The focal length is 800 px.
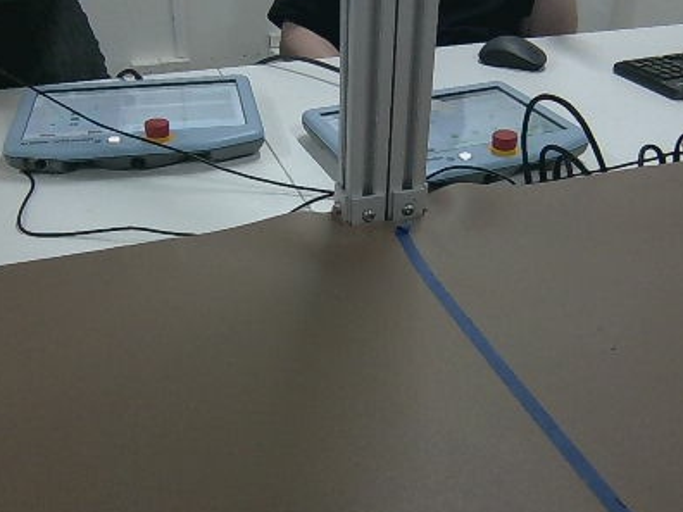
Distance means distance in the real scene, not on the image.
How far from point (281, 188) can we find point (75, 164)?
0.243m

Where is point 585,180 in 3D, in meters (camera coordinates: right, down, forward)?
(0.211, -0.066, 0.691)

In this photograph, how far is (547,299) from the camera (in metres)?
0.534

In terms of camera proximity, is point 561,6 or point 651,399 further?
point 561,6

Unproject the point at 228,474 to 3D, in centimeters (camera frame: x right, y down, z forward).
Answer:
(-5.6, 10.9, 40.0)

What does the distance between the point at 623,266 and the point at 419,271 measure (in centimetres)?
14.7

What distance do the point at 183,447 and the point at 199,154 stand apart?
0.568 meters

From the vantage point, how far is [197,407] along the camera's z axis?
0.442 meters

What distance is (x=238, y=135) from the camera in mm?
952

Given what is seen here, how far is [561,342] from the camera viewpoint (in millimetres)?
495

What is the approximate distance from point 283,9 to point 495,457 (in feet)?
4.440

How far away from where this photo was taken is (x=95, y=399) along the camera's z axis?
0.448 metres

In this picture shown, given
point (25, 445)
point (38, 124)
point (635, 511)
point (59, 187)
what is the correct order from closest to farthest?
point (635, 511)
point (25, 445)
point (59, 187)
point (38, 124)

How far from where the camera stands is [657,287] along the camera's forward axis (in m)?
0.550

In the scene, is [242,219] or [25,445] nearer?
[25,445]

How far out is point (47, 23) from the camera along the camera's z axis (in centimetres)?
127.7

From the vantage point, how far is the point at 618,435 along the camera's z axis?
42.6 centimetres

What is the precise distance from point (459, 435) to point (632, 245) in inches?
9.89

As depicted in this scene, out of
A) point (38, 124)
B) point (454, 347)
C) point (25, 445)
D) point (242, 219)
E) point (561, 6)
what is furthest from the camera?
point (561, 6)

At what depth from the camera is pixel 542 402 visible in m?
0.448

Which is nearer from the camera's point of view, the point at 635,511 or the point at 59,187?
the point at 635,511

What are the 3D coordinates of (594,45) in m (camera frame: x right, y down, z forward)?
(0.436, -0.364, 1.376)

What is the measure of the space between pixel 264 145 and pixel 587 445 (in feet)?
2.192
